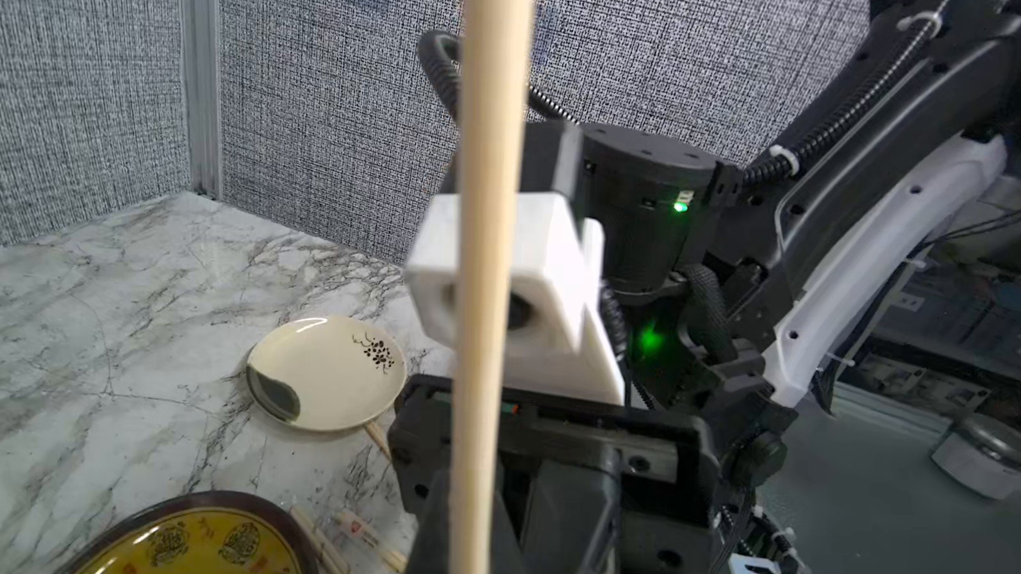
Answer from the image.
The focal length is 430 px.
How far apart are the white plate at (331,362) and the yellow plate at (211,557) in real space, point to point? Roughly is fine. ~0.18 m
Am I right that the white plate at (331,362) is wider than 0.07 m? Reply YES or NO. YES
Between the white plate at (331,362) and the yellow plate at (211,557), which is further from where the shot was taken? I'd go with the white plate.
